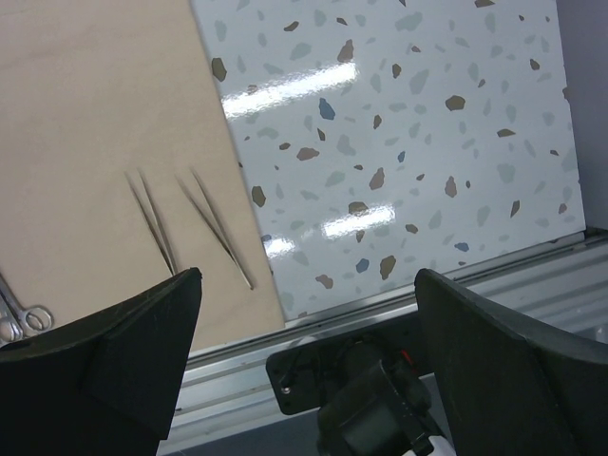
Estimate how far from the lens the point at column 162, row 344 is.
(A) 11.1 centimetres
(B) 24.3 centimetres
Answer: (A) 11.1 centimetres
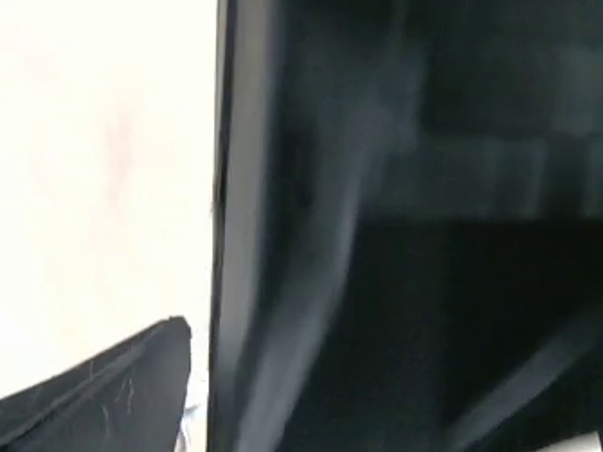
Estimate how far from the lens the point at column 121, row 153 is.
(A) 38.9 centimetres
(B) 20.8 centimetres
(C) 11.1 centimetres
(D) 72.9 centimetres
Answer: (A) 38.9 centimetres
